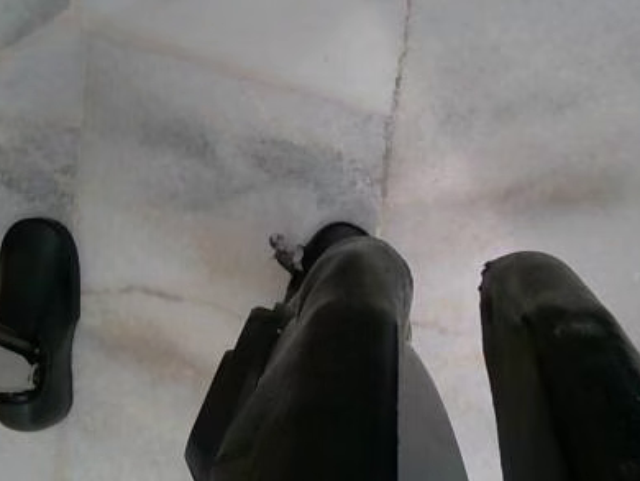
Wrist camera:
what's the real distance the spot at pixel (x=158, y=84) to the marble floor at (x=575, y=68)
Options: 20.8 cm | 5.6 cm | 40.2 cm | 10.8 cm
40.2 cm
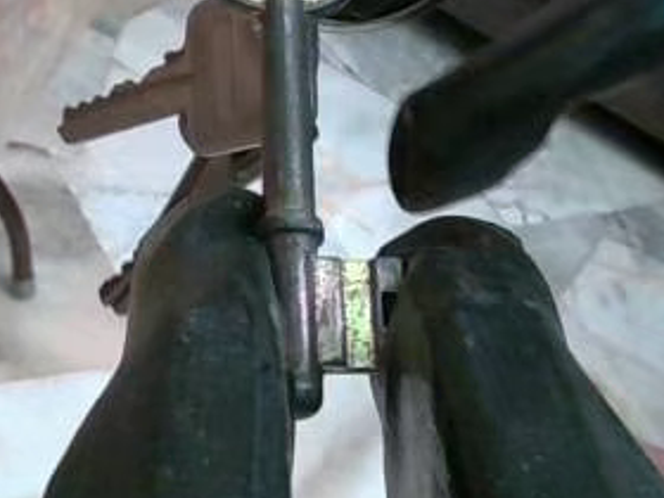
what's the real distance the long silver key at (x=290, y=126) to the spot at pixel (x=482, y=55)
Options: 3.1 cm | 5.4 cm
3.1 cm
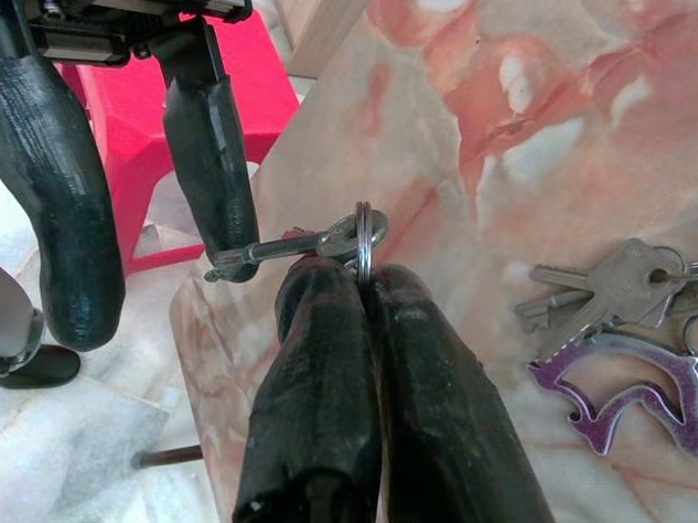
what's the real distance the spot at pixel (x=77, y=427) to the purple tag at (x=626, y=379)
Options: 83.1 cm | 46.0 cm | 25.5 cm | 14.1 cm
83.1 cm
